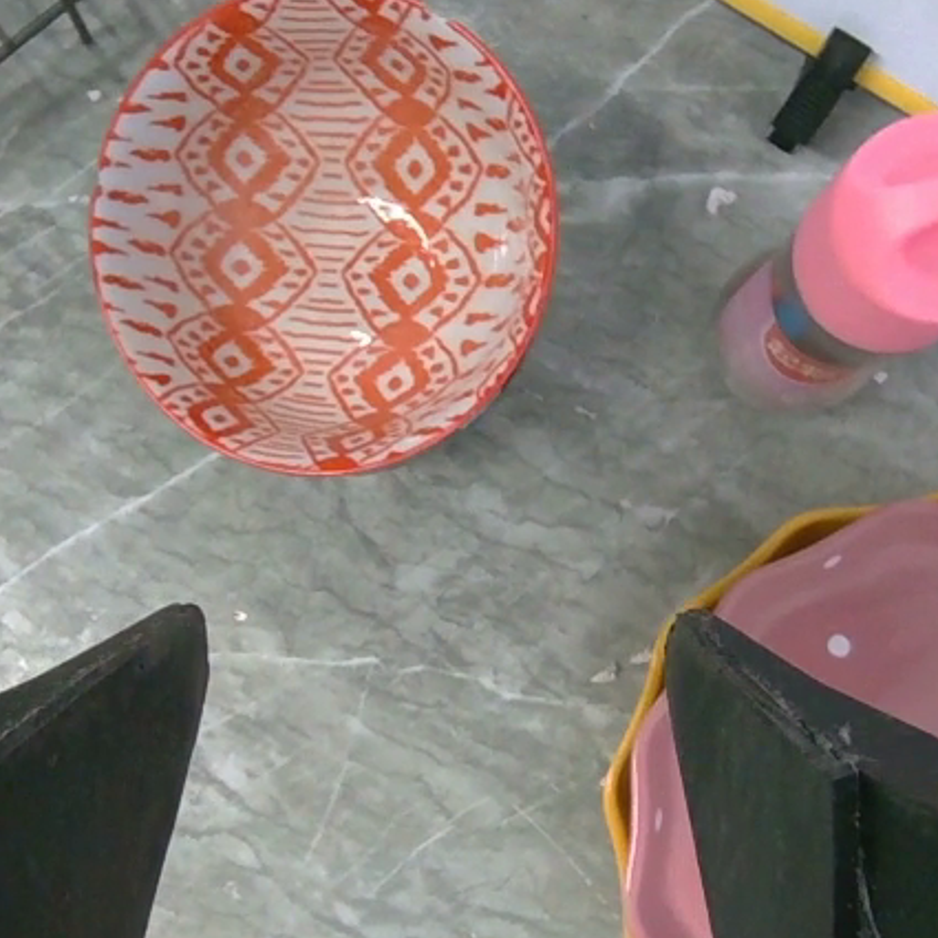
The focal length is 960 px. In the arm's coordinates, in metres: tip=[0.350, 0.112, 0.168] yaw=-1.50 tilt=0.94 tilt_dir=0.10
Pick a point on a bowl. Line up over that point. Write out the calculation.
Bowl: pixel (327, 197)
Where the gripper would land: (476, 602)
Offset right in the image ≈ -0.041 m
Offset up in the image ≈ 0.116 m
Image right, in the arm's axes = (cos(yaw), sin(yaw)) = (cos(-1.50), sin(-1.50)) = (0.071, -0.997)
Image up, in the arm's axes = (-sin(yaw), cos(yaw)) = (0.997, 0.071)
Move = offset right × image right + offset up × image up = -0.041 × (0.071, -0.997) + 0.116 × (0.997, 0.071) = (0.113, 0.049) m
New position = tip + move = (0.350, 0.112) + (0.113, 0.049) = (0.463, 0.161) m
Distance to move = √(0.113² + 0.049²) = 0.123 m
Already lined up (within 0.02 m)? 0.123 ≥ 0.02, so no
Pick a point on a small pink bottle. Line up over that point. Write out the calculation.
Small pink bottle: pixel (925, 228)
Where the gripper would land: (476, 602)
Offset right in the image ≈ 0.088 m
Offset up in the image ≈ 0.073 m
Image right, in the arm's axes = (cos(yaw), sin(yaw)) = (cos(-1.50), sin(-1.50)) = (0.071, -0.997)
Image up, in the arm's axes = (-sin(yaw), cos(yaw)) = (0.997, 0.071)
Move = offset right × image right + offset up × image up = 0.088 × (0.071, -0.997) + 0.073 × (0.997, 0.071) = (0.079, -0.083) m
New position = tip + move = (0.350, 0.112) + (0.079, -0.083) = (0.429, 0.029) m
Distance to move = √(0.079² + (-0.083)²) = 0.115 m
Already lined up (within 0.02 m)? 0.115 ≥ 0.02, so no
